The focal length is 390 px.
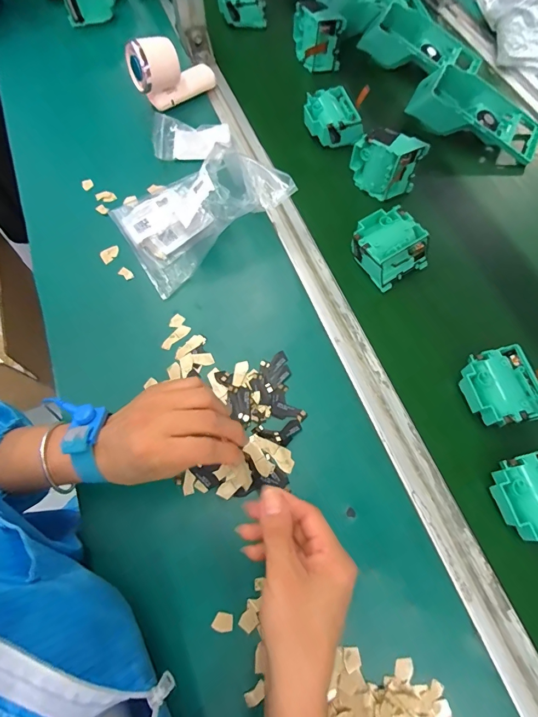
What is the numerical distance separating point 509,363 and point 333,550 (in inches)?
10.63

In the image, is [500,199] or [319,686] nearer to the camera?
[319,686]

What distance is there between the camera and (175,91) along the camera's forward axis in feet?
1.900

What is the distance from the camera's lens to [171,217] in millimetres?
482

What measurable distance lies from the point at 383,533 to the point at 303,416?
0.132m

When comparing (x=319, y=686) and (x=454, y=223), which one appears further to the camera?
(x=454, y=223)

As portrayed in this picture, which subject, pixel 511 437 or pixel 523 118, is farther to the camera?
pixel 523 118

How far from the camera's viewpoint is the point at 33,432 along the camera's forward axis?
32.9 cm

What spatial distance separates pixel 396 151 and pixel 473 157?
177mm

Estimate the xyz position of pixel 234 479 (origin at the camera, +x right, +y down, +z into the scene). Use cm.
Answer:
(-3.4, 11.9, 38.5)

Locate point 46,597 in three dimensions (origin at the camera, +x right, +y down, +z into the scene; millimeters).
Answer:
(-136, 146, 240)

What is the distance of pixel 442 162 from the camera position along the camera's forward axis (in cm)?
55.5

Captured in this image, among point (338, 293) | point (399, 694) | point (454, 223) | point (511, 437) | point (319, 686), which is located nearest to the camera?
point (319, 686)

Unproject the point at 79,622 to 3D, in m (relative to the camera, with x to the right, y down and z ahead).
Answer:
(-0.120, 0.167, 0.247)

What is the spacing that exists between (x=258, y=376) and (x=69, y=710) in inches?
11.39

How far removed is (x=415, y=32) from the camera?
2.095ft

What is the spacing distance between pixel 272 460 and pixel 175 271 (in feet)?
0.834

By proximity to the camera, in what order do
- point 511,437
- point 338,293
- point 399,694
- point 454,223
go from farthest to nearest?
point 454,223 → point 338,293 → point 511,437 → point 399,694

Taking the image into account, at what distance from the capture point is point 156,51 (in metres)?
0.533

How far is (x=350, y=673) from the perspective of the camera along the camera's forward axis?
0.326 metres

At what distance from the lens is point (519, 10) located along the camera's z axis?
0.621 m

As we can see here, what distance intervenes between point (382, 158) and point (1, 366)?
0.906m

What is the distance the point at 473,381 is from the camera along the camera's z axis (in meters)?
0.394
